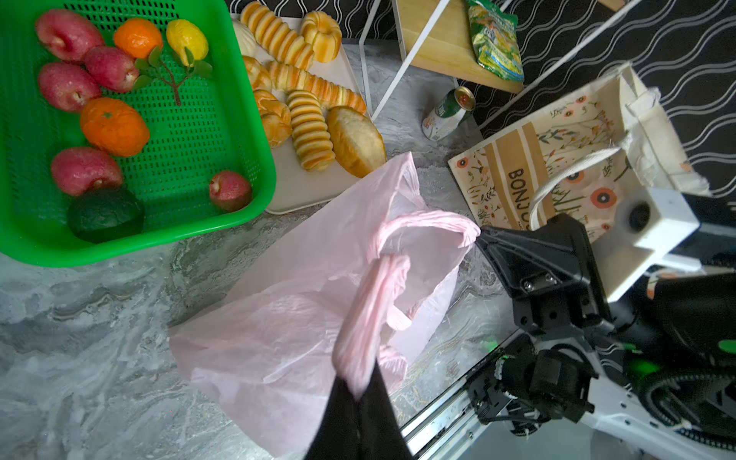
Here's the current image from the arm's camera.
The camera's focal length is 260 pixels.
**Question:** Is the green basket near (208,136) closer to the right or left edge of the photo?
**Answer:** Left.

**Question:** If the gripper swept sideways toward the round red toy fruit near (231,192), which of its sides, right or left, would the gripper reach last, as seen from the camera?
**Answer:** Left.

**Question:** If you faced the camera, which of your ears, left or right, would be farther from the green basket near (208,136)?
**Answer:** Left.

